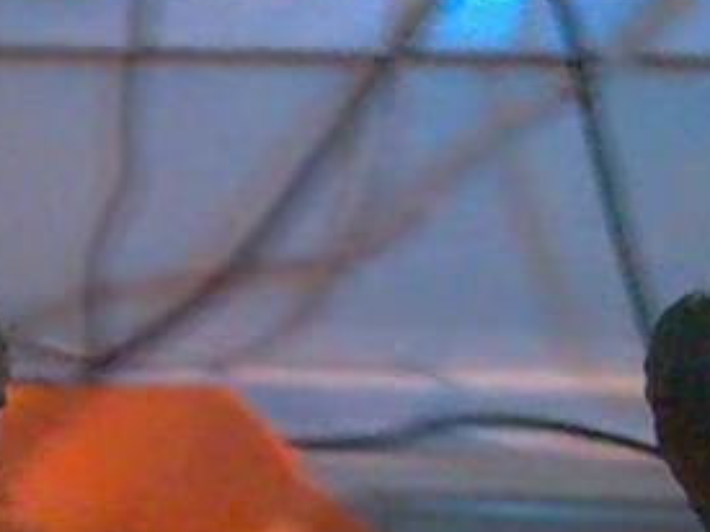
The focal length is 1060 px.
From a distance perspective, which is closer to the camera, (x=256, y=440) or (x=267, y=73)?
(x=256, y=440)

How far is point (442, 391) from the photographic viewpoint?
1.740ft

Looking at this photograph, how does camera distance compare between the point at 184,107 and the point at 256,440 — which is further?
the point at 184,107

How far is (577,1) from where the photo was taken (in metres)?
0.477

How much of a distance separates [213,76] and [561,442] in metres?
0.248

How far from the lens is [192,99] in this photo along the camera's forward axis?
1.597ft

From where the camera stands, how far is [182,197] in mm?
494

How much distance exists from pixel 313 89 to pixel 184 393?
0.158 meters

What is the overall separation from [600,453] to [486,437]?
2.17 inches

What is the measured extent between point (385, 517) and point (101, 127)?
0.222m

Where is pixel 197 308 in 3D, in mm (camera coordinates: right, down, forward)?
(-78, 21, 510)

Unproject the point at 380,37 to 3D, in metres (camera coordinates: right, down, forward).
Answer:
(0.011, -0.105, 0.480)

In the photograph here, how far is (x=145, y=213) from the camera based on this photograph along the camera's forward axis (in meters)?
0.495

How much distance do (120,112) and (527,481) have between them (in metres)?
0.259

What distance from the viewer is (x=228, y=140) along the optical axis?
490 millimetres

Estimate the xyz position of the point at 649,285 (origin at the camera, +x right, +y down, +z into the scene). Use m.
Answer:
(0.139, 0.009, 0.518)

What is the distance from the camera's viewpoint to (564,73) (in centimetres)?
49.7

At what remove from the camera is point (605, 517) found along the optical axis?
0.476 m

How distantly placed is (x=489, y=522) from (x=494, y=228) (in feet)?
0.455

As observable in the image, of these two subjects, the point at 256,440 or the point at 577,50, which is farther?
the point at 577,50

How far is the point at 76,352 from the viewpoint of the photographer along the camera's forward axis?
0.505 meters
